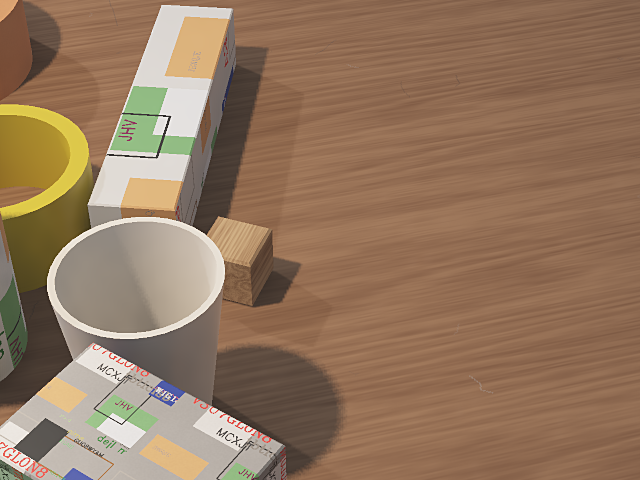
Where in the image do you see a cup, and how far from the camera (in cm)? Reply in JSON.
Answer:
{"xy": [144, 296], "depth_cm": 54.5}

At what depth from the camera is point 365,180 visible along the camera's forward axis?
68.0 centimetres

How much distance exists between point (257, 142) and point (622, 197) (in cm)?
20.4

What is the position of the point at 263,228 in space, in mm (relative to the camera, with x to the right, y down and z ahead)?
(-28, -6, 607)

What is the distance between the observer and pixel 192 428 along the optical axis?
43.3 cm

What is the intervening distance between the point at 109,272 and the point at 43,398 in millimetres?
99

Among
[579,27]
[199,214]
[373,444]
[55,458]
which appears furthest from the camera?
[579,27]

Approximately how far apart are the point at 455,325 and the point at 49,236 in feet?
0.66

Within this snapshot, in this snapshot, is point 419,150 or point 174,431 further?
point 419,150

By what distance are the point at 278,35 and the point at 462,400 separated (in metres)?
0.32

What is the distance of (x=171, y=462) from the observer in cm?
42.2

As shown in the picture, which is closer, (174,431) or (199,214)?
(174,431)

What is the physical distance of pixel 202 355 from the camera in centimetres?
50.3

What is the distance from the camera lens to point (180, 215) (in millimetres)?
615

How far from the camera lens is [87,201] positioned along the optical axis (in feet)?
2.04

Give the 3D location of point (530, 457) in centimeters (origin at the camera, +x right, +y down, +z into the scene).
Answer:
(9.1, 9.4, 53.9)

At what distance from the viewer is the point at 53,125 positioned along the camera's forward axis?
63.7cm

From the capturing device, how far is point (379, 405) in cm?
56.1

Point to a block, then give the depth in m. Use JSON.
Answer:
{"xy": [243, 258], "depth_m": 0.591}
